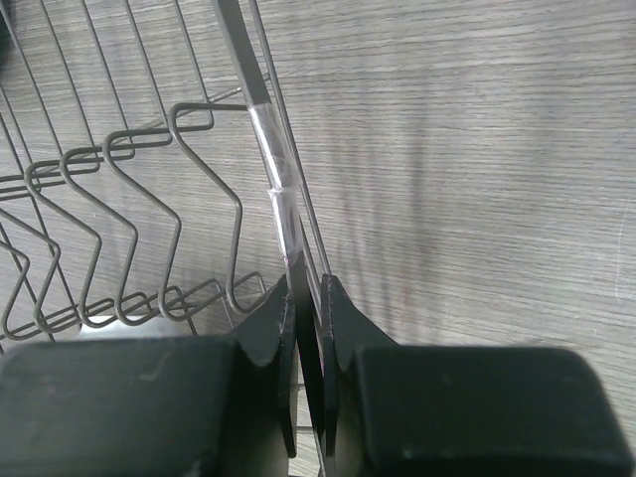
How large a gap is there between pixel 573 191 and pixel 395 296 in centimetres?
10.3

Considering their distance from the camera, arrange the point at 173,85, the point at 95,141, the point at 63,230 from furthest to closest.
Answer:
the point at 63,230
the point at 95,141
the point at 173,85

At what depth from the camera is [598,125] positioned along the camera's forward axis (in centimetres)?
17.4

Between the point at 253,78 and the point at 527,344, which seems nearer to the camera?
the point at 253,78

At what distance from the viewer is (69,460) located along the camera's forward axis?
2.8cm

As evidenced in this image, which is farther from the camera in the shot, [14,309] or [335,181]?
[14,309]

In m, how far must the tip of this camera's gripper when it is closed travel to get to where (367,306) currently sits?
0.091

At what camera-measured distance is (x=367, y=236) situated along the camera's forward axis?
0.743 feet

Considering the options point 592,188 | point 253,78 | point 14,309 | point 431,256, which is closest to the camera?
point 253,78

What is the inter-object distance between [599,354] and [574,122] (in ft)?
0.362

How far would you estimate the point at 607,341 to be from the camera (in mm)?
182

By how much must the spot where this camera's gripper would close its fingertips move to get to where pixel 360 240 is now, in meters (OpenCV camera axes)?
(0.027, -0.016, 0.079)

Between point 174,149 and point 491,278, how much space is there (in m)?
0.226

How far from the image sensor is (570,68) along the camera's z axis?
0.176m

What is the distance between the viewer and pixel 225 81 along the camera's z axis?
255 millimetres

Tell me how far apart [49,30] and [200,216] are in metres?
0.217

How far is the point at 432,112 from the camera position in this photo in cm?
20.3

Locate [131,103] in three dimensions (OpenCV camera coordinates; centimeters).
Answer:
(-14.3, -10.2, 29.3)

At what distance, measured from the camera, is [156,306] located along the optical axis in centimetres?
30.7

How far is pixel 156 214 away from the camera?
29.5 centimetres

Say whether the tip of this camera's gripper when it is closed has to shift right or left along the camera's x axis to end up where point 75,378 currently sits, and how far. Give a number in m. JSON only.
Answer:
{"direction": "left", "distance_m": 0.018}

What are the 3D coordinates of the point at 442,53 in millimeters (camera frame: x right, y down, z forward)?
(63, -95, 198)

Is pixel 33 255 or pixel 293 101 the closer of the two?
pixel 293 101

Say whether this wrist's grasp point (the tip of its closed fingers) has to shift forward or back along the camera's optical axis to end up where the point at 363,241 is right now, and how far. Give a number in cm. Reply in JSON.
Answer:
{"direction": "forward", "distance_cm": 7.9}

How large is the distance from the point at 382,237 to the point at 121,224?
216 millimetres

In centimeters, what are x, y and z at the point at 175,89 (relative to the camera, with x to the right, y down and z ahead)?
(-10.2, -10.5, 27.4)

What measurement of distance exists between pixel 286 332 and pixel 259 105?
58 mm
